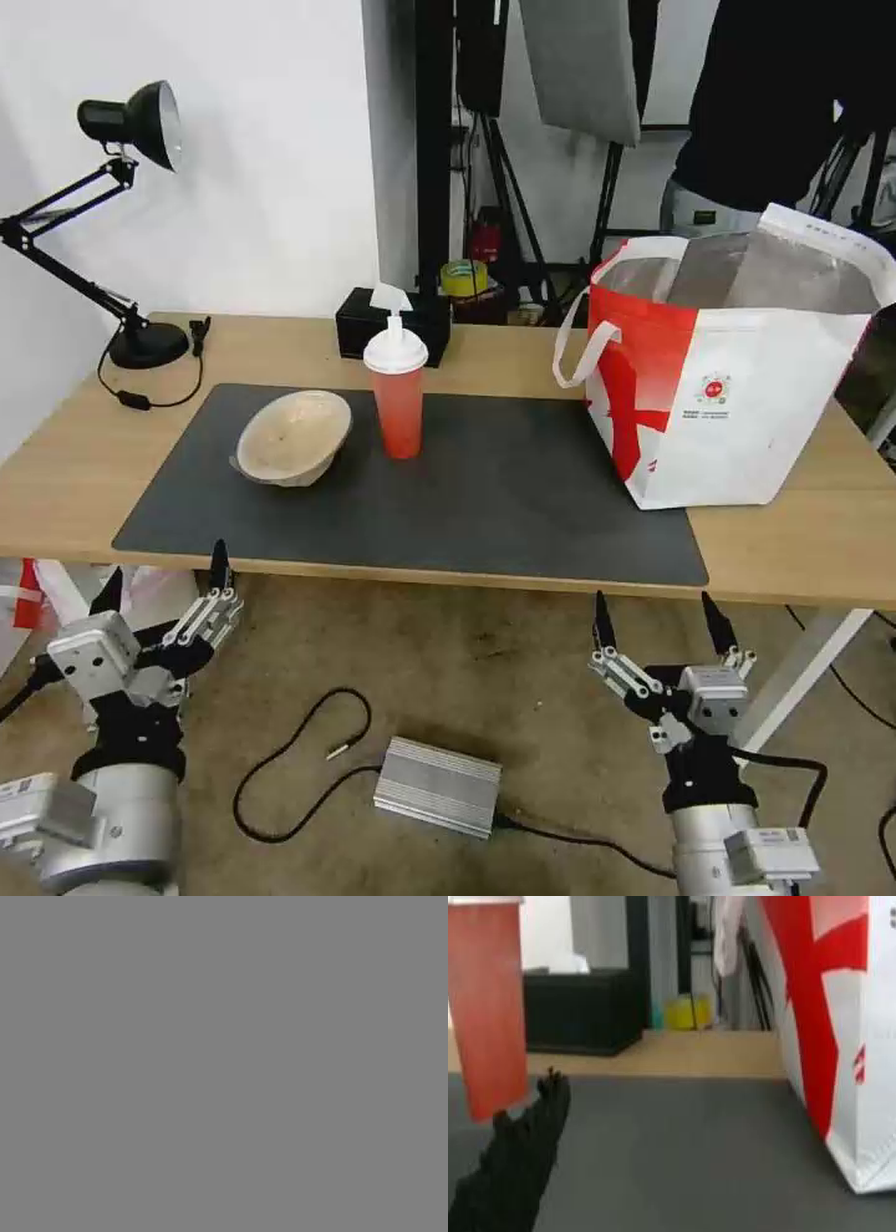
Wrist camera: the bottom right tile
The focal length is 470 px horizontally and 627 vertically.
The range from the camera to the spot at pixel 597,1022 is 78 cm.
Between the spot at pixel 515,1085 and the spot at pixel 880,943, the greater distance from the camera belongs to the spot at pixel 515,1085.
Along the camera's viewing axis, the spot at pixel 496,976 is 49 cm out.
